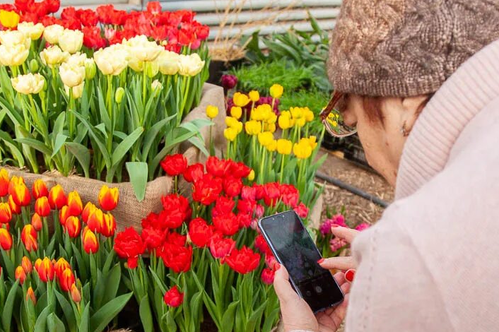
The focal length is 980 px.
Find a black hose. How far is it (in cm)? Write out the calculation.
Location: (353, 189)
Edge pixels: (316, 173), (389, 205)
Span in pixels = sqrt((389 - 316)^2 + (205 - 173)^2) = 80 px
Real span ≈ 23.9 cm
Distance from the camera = focal length * real span / span in pixels = 980 * 23.9 / 80 = 292.8 cm
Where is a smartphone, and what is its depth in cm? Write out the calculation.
Location: (300, 259)
Edge pixels: (272, 215), (330, 307)
Span in pixels = sqrt((330 - 272)^2 + (307 - 215)^2) = 109 px
Real span ≈ 16.3 cm
Distance from the camera = focal length * real span / span in pixels = 980 * 16.3 / 109 = 146.6 cm
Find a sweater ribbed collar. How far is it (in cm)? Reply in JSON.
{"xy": [466, 103], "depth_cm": 105.7}
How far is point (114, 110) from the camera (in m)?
1.798
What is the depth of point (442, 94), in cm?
106.9
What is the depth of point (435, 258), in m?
0.934
